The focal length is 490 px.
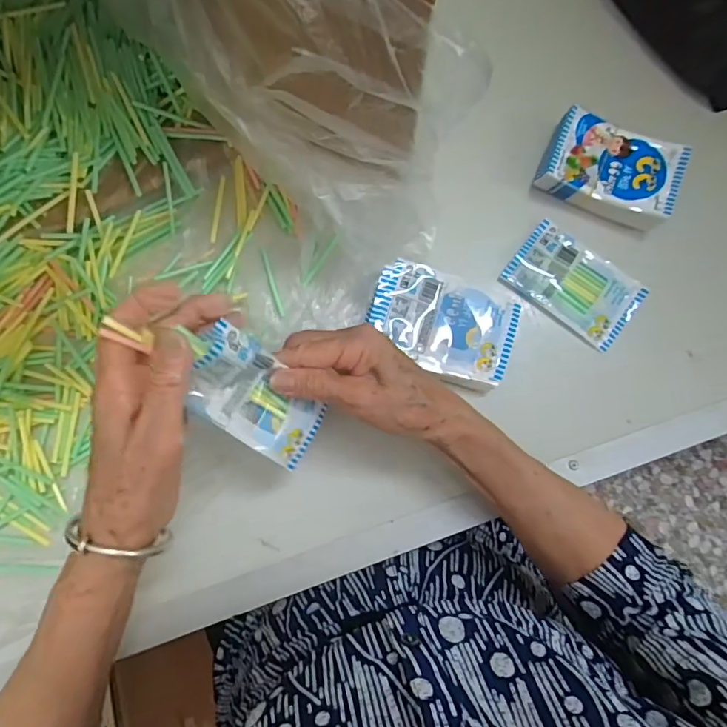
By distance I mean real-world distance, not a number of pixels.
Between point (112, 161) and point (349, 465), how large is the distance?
12.16 inches

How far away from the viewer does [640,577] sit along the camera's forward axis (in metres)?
0.31

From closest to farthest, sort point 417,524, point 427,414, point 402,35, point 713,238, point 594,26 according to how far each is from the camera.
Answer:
point 402,35 < point 427,414 < point 417,524 < point 594,26 < point 713,238

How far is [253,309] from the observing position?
0.40 meters

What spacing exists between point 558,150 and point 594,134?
3.5cm

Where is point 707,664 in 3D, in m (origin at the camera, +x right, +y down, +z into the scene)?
(0.188, 0.165, 0.269)

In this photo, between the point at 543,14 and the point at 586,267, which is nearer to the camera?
the point at 586,267

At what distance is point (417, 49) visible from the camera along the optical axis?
10.13 inches

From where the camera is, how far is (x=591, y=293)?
407 millimetres

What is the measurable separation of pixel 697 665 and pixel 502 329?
232 millimetres

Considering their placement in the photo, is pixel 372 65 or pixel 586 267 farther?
pixel 586 267

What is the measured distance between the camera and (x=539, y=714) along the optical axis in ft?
0.82

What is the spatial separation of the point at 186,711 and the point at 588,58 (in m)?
0.93

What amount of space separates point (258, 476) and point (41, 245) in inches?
9.94

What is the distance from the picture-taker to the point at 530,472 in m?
0.32

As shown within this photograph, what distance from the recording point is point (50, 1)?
40.7 centimetres

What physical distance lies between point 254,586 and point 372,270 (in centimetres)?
26.0

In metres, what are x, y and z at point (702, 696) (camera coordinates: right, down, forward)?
(0.176, 0.173, 0.255)

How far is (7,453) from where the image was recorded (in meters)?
0.37

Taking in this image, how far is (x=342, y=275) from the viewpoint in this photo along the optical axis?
1.312 ft

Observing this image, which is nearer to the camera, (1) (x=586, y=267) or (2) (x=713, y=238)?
(1) (x=586, y=267)

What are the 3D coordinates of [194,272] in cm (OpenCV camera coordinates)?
(-13.6, -7.4, 39.6)

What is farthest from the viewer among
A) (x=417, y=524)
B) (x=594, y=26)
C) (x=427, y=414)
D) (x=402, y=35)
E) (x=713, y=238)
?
(x=713, y=238)
